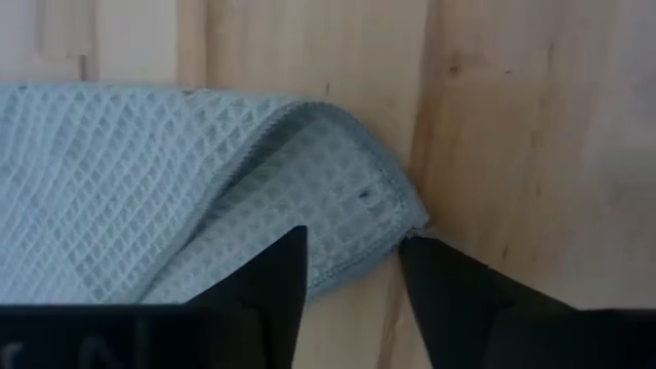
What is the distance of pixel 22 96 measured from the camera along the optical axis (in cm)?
15.0

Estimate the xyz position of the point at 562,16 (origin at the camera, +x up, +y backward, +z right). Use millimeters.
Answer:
(46, -88, 62)

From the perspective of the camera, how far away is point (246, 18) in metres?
0.116

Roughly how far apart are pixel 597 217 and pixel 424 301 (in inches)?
2.17

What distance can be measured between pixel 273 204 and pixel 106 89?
0.280ft

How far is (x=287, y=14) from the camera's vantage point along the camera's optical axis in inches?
4.37

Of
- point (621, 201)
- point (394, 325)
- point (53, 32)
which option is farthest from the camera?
point (53, 32)

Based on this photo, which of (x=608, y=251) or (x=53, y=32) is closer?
(x=608, y=251)

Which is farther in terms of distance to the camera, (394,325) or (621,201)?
(394,325)

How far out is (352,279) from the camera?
114 mm

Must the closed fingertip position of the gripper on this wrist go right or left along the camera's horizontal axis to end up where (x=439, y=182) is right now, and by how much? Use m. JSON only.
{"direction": "right", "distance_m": 0.024}

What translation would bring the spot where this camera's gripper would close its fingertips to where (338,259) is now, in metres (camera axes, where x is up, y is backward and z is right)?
(-0.005, -0.002, -0.007)

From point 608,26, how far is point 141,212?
16.6 centimetres

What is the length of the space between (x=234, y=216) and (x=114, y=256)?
0.067 m

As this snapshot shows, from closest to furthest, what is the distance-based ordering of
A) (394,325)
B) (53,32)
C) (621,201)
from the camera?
(621,201) < (394,325) < (53,32)

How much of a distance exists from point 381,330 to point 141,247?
0.103 m

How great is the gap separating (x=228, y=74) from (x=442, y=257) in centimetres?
9.7

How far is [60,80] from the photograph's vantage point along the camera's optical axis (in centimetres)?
14.9

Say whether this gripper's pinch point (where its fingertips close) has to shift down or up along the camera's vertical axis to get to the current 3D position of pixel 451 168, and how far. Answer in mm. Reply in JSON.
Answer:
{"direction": "up", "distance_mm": 25}

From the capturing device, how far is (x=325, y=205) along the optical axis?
0.109 meters

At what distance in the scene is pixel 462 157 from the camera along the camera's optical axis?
0.331 ft

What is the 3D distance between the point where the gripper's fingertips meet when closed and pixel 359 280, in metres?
0.014

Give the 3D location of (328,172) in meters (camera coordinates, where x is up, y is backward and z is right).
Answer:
(0.005, -0.107, -0.001)

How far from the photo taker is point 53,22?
0.145m

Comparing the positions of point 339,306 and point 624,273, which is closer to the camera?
point 624,273

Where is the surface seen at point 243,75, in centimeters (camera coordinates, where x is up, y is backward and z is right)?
(4.1, -12.0, -3.1)

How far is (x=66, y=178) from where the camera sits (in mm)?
147
